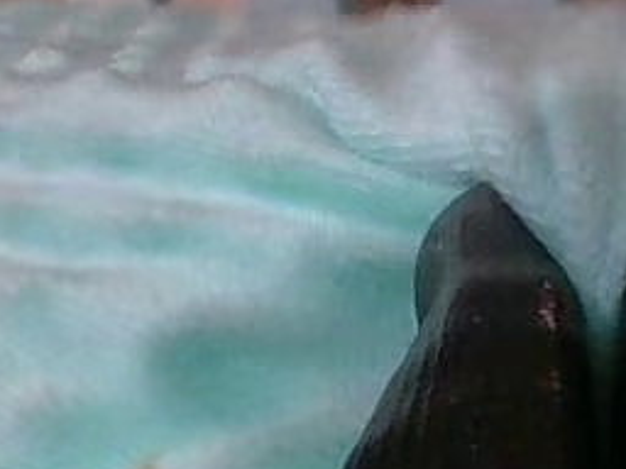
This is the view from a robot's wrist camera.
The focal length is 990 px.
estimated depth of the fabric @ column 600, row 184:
8.1 cm
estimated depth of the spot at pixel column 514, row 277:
7.3 cm
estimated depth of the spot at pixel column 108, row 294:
12.7 cm
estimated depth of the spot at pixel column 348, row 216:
11.3 cm
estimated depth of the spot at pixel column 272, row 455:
10.4 cm
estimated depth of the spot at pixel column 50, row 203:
15.3 cm
